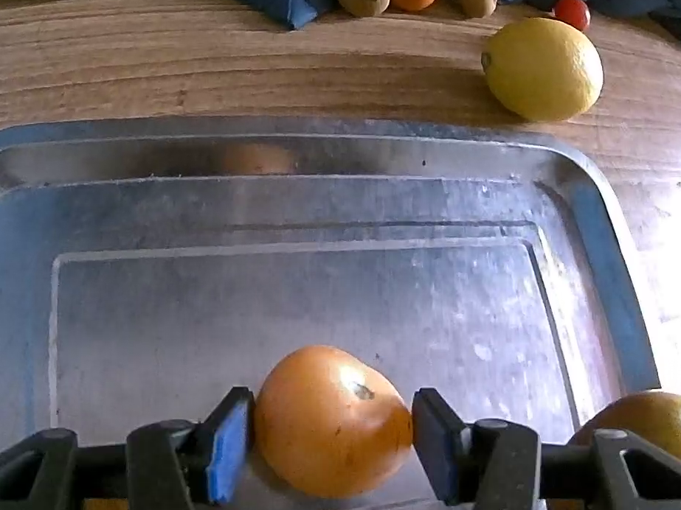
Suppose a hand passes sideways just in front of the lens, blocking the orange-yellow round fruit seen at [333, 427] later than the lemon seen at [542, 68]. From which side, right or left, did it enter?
right
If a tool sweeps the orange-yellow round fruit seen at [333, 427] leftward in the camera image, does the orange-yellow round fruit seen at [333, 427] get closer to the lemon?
no
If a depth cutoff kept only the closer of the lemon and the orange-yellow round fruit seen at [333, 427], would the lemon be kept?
no
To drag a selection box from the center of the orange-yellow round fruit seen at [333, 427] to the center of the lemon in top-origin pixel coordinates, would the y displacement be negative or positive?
negative
